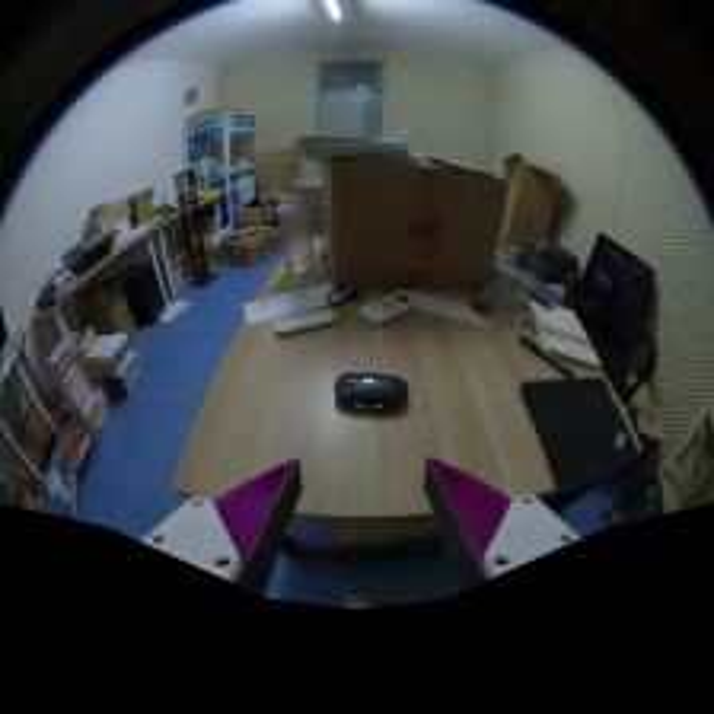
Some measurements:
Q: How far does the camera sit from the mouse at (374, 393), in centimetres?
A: Somewhere near 36.3 cm.
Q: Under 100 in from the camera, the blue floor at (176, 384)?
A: Yes
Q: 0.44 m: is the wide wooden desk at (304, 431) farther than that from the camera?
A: No
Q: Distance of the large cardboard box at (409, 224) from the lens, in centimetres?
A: It's roughly 53.9 cm from the lens.
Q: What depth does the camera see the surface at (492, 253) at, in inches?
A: I'd say 23.6 in.
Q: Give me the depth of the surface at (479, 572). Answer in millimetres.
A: Maybe 60 mm.
